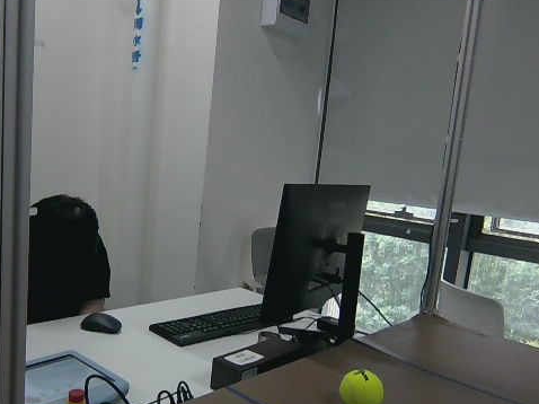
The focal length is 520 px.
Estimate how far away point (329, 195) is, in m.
1.276
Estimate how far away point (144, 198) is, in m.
2.757
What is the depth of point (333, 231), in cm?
132.8
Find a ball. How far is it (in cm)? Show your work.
Pixel: (361, 387)
Edge pixels: (339, 391), (382, 391)
Size in the image = 382 - 339 = 43 px
Real size ≈ 6.8 cm
Depth = focal length × real size / size in the image = 520 × 6.8 / 43 = 82.2 cm
